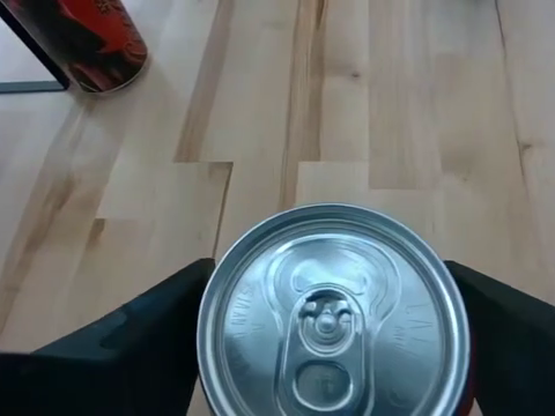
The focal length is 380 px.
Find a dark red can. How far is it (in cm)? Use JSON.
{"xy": [84, 30], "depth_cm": 24.7}
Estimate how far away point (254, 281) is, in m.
0.081
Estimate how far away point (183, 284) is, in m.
0.086
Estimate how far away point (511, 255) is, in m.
0.193
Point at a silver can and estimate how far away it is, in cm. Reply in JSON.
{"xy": [333, 329], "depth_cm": 7.4}
